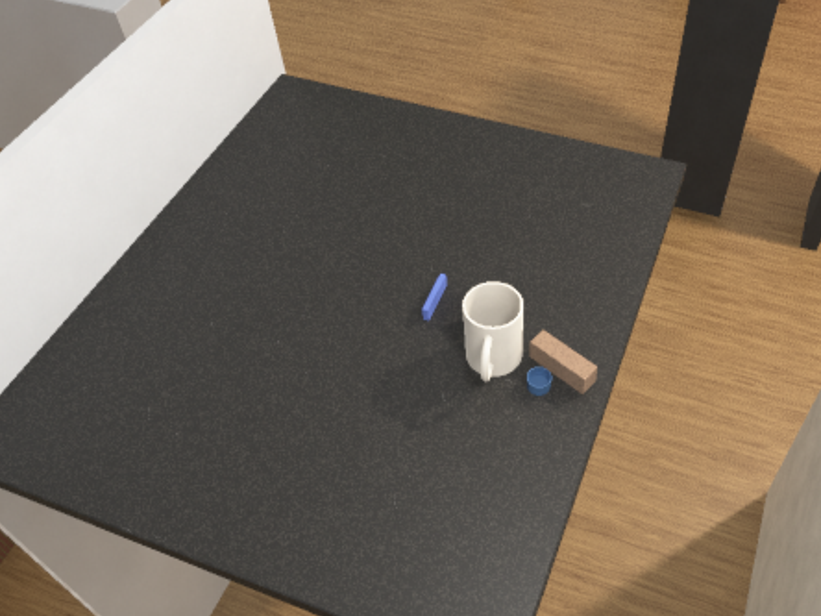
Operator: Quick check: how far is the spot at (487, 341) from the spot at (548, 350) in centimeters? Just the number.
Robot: 9.9
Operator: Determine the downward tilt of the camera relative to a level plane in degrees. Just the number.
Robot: 51
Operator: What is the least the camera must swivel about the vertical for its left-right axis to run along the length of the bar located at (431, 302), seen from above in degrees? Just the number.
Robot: 67
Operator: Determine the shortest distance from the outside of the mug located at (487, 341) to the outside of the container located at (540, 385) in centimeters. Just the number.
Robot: 2.4
